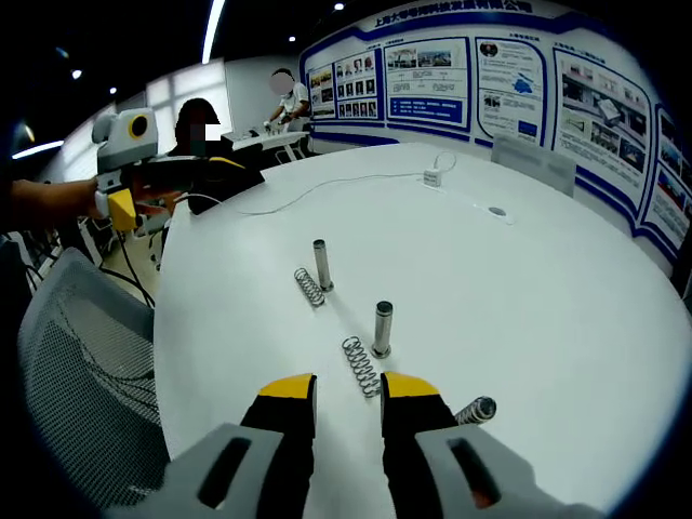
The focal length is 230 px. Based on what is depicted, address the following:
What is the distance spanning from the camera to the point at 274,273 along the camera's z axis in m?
0.271

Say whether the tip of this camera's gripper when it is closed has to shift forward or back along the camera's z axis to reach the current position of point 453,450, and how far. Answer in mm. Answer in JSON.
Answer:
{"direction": "back", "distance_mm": 79}

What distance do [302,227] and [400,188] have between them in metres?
0.246

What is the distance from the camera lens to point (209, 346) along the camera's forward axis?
18.7 cm

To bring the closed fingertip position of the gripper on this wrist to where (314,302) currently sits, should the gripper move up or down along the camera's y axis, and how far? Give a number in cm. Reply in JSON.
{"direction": "up", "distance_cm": 2.8}

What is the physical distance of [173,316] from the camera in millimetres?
217

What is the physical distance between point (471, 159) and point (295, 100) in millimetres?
2261

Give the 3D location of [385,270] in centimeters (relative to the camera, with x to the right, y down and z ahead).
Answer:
(4.1, 0.3, 26.3)

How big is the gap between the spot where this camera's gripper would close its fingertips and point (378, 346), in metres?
0.049

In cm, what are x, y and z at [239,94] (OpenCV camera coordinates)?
(-208.0, -327.7, 299.3)

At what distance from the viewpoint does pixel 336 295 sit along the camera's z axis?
0.776ft

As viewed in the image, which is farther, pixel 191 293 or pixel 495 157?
pixel 495 157

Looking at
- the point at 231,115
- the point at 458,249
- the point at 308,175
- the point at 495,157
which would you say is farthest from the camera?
the point at 231,115

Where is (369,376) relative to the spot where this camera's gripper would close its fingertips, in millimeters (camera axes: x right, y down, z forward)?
(11, 22, 37)

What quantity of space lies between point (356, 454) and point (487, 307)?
0.187 metres

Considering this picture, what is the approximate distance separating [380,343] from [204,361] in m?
0.165

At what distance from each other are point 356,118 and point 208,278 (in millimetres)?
3478

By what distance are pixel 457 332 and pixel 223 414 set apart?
0.217 m

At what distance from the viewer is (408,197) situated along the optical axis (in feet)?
1.424

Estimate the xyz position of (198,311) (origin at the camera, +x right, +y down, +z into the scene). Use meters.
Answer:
(-0.178, 0.052, 0.223)

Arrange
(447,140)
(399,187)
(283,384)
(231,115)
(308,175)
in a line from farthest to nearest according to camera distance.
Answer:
(231,115) → (447,140) → (308,175) → (399,187) → (283,384)

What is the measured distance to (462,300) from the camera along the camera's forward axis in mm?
219

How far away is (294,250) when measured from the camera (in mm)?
306

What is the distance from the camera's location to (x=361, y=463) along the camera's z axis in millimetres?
111

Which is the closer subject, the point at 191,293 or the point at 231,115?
the point at 191,293

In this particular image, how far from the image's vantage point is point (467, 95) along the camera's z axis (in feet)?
4.820

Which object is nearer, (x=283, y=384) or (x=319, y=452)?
(x=283, y=384)
